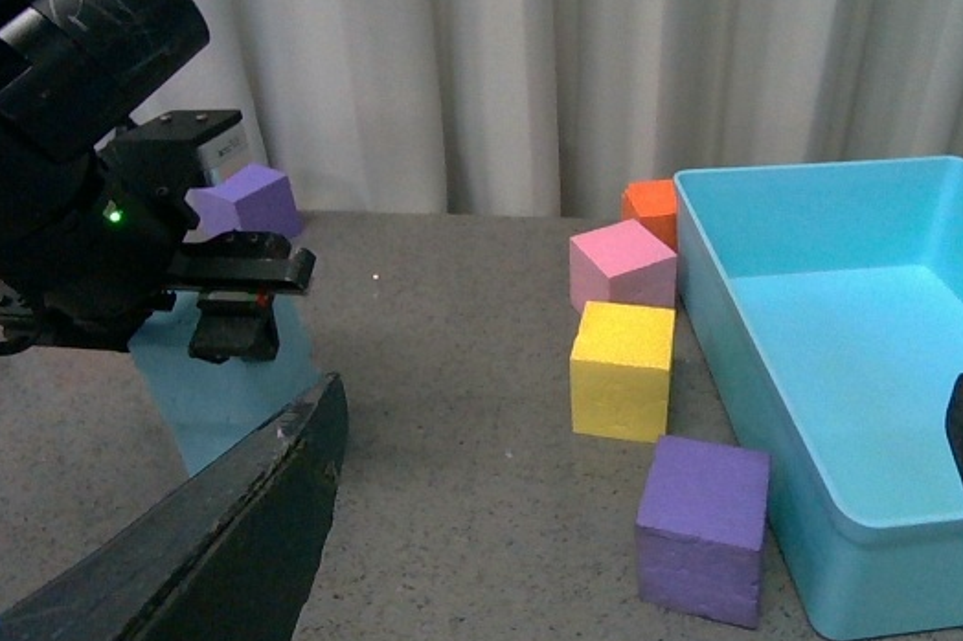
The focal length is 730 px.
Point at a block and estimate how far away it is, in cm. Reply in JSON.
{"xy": [704, 500], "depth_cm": 34.6}
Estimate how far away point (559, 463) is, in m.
0.45
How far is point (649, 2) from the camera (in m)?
0.63
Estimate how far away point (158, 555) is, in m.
0.07
